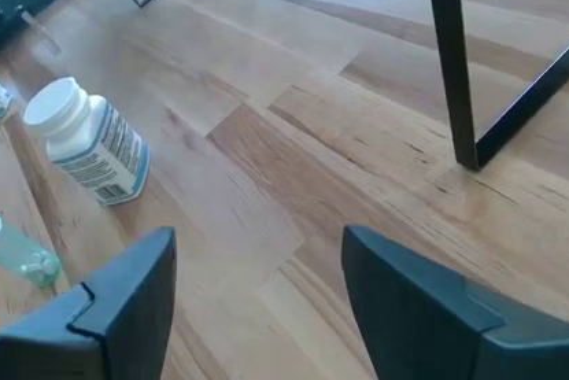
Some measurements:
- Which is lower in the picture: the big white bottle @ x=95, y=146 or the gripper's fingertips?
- In the picture, the gripper's fingertips appear lower than the big white bottle @ x=95, y=146.
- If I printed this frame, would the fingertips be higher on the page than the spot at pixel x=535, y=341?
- Yes.
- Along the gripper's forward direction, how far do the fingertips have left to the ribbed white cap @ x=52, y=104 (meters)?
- 0.170 m from the fingertips.
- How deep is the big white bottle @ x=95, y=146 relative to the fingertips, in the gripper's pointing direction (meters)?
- It's 0.168 m.
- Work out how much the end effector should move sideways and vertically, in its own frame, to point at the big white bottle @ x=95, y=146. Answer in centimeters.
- Go 9.1 cm to the left and 2.9 cm down.
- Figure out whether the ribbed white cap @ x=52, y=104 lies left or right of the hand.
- Hmm, left.
